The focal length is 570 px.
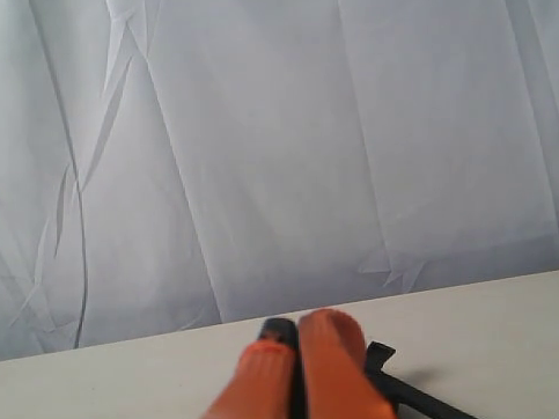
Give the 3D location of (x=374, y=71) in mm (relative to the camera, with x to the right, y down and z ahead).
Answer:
(119, -174, 712)

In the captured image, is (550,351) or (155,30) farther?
(155,30)

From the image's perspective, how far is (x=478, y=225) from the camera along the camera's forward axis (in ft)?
2.43

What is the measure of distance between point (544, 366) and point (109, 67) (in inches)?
24.31

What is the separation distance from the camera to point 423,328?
1.992 feet

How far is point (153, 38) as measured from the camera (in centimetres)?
73.8

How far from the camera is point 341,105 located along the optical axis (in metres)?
0.73

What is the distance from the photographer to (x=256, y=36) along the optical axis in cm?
72.0

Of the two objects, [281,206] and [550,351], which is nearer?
[550,351]

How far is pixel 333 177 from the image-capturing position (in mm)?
763

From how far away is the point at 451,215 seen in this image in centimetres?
74.5

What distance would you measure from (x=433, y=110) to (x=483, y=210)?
0.15m

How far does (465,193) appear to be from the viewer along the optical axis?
0.73m

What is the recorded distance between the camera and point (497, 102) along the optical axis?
698 mm

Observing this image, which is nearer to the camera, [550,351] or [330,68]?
[550,351]

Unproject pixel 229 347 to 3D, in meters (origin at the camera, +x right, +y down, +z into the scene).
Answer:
(-0.057, 0.159, 0.661)

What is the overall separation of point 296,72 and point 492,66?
0.24m

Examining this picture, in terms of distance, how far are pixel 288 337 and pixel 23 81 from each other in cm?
78.2

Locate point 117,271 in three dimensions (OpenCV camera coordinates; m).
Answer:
(-0.241, 0.092, 0.862)

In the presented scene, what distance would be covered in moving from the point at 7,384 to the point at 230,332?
0.889ft

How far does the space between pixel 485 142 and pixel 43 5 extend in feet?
1.93
